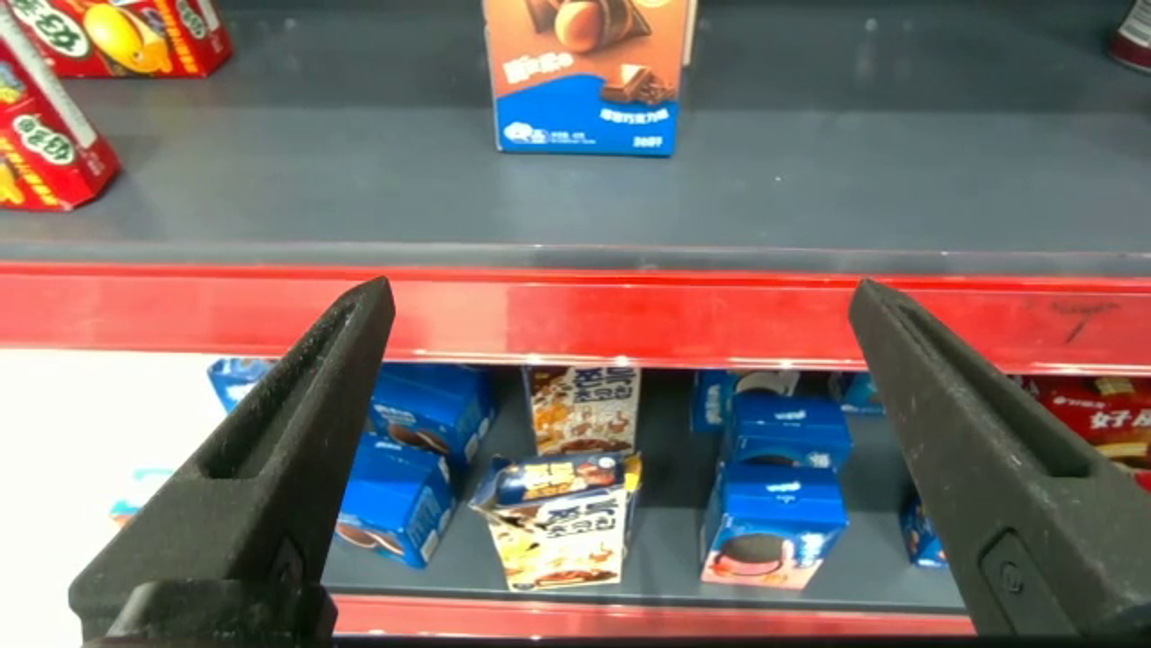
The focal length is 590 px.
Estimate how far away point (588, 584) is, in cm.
51.1
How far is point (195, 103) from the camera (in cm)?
31.6
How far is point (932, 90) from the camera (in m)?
0.324
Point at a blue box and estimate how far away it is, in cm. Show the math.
Pixel: (590, 72)
Opposite edges: (491, 78), (680, 78)
Size in the image = 680 - 491 = 189 px
Real size ≈ 8.1 cm
Depth = focal length * real size / size in the image = 590 * 8.1 / 189 = 25.3 cm
